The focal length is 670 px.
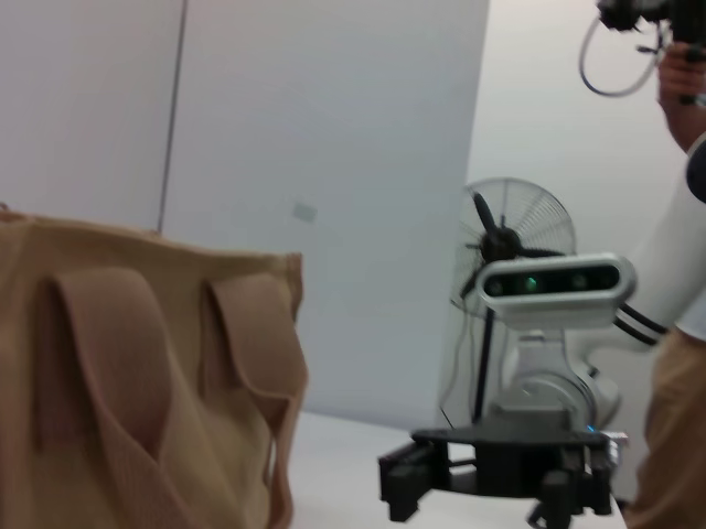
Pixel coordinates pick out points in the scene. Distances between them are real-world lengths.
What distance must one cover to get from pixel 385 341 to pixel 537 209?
1.783 meters

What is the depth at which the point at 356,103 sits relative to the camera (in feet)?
2.802

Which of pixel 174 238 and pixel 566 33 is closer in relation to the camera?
pixel 174 238

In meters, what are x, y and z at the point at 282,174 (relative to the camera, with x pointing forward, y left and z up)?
(0.871, 0.082, 0.121)

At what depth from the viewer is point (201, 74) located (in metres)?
0.896

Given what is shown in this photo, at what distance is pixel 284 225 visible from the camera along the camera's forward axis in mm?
870

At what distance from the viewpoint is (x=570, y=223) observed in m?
2.463

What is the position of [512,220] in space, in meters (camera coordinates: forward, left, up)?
(2.495, -0.617, 0.173)

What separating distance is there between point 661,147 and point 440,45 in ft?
5.957

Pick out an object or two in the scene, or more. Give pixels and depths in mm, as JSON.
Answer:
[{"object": "pedestal fan", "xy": [517, 226], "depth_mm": 2492}]

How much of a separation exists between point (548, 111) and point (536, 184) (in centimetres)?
26.0

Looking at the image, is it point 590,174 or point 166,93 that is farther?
point 590,174

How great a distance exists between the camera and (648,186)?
7.767ft

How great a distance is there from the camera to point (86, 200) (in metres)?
0.738

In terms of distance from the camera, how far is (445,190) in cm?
83.6

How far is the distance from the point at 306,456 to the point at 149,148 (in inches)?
17.16

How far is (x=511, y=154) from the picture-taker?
2.436 metres

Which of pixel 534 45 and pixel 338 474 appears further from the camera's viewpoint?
pixel 534 45
